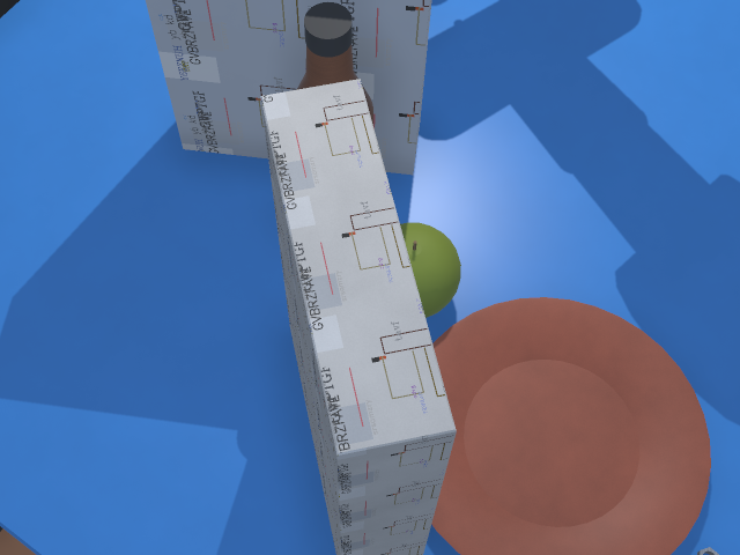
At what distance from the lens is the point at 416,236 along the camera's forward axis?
2.488 ft

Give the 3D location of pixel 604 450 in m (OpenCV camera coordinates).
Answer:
(0.169, 0.125, 0.750)

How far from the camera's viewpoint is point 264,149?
33.69 inches

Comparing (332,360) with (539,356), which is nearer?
(332,360)

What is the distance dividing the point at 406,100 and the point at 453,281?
0.461ft

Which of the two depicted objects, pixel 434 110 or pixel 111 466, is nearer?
pixel 111 466

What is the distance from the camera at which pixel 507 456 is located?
747 millimetres

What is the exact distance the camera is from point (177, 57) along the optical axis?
0.76 m

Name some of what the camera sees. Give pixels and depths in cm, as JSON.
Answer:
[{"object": "plate", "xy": [567, 435], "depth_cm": 75.5}, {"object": "box", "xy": [356, 323], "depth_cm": 47.8}]

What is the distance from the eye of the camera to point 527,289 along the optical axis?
81.4 centimetres

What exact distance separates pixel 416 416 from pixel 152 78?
0.55m

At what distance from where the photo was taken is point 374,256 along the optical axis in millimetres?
495

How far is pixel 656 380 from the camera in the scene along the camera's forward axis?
0.77 meters

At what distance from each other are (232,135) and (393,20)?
20.2 centimetres

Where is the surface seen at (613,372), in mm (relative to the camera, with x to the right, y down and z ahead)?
(181, 71, 775)

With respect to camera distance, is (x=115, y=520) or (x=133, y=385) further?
(x=133, y=385)

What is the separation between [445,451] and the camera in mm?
479

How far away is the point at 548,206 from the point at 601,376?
0.15 meters
